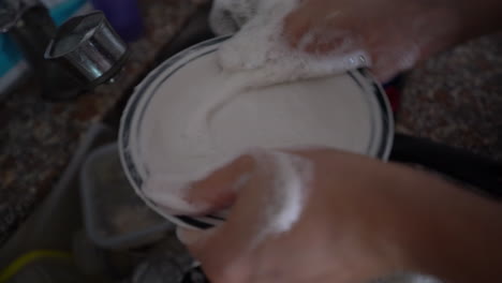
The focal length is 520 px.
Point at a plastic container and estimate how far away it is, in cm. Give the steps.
Position in the image: (116, 205)
Edges: (88, 157), (139, 247)
Apparent span = √((139 − 88)² + (247 − 157)²) = 103 px
Actual span ≈ 12.0 cm
Depth = focal length × actual span ÷ apparent span = 520 × 12.0 ÷ 103 = 60.6 cm
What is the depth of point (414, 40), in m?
0.465
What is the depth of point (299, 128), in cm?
39.9
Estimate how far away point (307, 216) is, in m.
0.312
